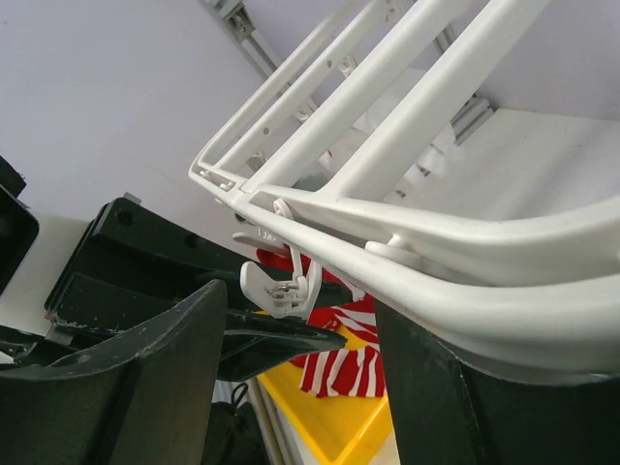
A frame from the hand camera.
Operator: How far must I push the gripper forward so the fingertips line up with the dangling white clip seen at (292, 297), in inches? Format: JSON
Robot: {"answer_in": 0.2}
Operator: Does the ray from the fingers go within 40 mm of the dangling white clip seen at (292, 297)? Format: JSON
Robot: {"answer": true}
